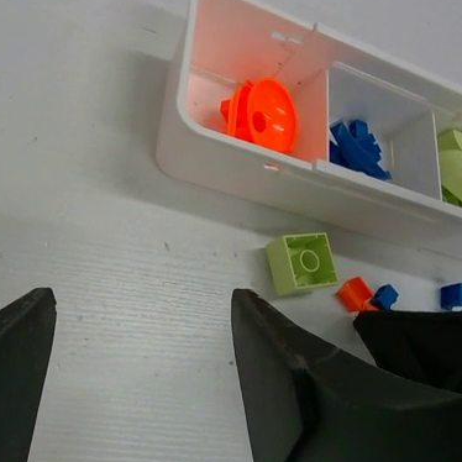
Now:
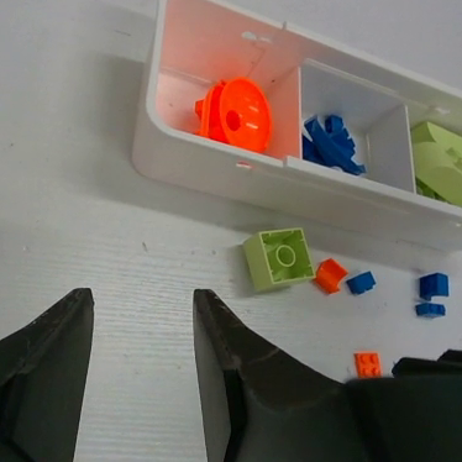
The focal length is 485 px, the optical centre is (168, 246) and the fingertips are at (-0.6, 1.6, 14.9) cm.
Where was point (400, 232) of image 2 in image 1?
[424, 241]
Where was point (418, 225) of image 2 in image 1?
[442, 233]
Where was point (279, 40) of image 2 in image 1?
[309, 41]
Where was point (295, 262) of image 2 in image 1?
[319, 267]
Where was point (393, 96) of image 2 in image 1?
[421, 103]
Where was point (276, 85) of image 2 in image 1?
[302, 88]
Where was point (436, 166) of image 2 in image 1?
out of view
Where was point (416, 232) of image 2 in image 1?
[440, 241]
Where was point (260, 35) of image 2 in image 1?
[289, 36]
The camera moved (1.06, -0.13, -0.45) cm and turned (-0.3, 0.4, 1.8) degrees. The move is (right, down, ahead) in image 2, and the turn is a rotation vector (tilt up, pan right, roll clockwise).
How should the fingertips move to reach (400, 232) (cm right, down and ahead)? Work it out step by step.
Same point in image 1: (424, 241)
Lens distortion: small
Without the rotation = (424, 241) rotated by (0.3, -0.4, -1.8) degrees = (419, 231)
Shift in x = 419 - 400 = 19 px
Pixels from centre = 419 - 168 = 251 px
Depth = (focal length * move right - pixels from centre * move ahead) / shift = (485 * 1.06 - 251 * (-0.45)) / 19 = (514.1 - (-112.95)) / 19 = 627.05 / 19 = 33.0 cm
Right of the camera: about 16.0 cm
Down from the camera: about -0.9 cm
Offset = (right, down, depth) - fingertips = (16.0, -0.9, 33.0) - (-0.6, 1.6, 14.9) = (16.6, -2.5, 18.1) cm
Between the fingers? no
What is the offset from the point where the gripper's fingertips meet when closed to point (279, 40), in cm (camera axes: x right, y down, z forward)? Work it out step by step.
Same point in image 1: (309, 41)
Lens distortion: small
Without the rotation = (309, 41) rotated by (0.3, -0.4, -1.8) degrees = (299, 34)
Shift in x = 299 - 279 = 20 px
Pixels from centre = 299 - 168 = 131 px
Depth = (focal length * move right - pixels from centre * move ahead) / shift = (485 * 1.06 - 131 * (-0.45)) / 20 = (514.1 - (-58.95)) / 20 = 573.05 / 20 = 28.7 cm
Right of the camera: about 6.6 cm
Down from the camera: about -12.3 cm
Offset = (right, down, depth) - fingertips = (6.6, -12.3, 28.7) - (-0.6, 1.6, 14.9) = (7.2, -13.9, 13.8) cm
Between the fingers? no
